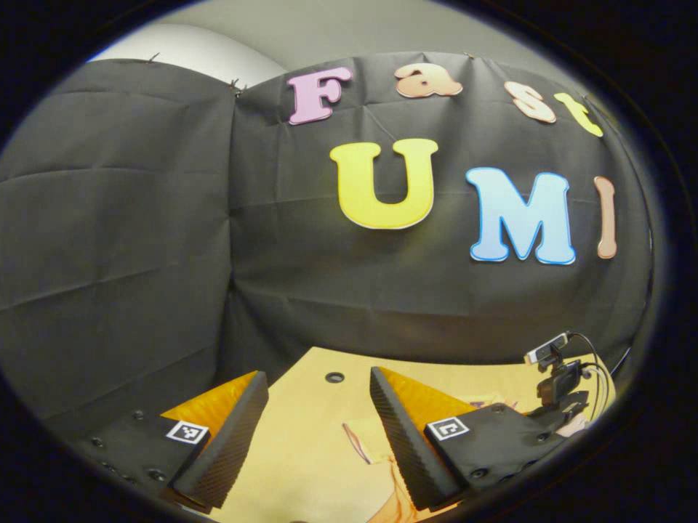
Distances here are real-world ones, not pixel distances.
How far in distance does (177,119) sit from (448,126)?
1109 millimetres

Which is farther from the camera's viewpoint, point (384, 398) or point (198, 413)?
point (384, 398)

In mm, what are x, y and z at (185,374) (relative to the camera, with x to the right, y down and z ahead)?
(-629, 512, 643)

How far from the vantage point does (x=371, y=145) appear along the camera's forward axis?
0.74 meters

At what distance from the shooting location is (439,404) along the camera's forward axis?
0.298ft

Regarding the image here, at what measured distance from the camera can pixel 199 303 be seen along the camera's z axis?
2.557 feet

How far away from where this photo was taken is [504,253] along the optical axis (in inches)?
23.83

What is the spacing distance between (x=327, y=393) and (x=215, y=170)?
3.638 feet

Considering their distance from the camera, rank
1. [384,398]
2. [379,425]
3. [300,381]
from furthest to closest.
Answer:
[300,381]
[379,425]
[384,398]

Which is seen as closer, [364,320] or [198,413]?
[198,413]

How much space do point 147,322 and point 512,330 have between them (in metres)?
1.24

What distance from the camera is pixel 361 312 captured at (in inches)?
30.29

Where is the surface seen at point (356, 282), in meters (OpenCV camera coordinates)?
(0.027, 0.081, 0.774)

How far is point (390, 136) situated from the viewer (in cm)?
72.5

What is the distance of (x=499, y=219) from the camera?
0.61m

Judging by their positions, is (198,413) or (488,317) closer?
(198,413)

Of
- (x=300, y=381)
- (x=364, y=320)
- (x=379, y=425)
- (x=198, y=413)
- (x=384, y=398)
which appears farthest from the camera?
(x=364, y=320)

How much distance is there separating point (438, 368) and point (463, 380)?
0.10 metres

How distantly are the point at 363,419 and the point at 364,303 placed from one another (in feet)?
1.39

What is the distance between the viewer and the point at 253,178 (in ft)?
3.00

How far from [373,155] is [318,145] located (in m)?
0.24

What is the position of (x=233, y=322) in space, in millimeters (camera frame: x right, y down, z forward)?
(-531, 328, 954)

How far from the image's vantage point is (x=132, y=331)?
48.2 cm
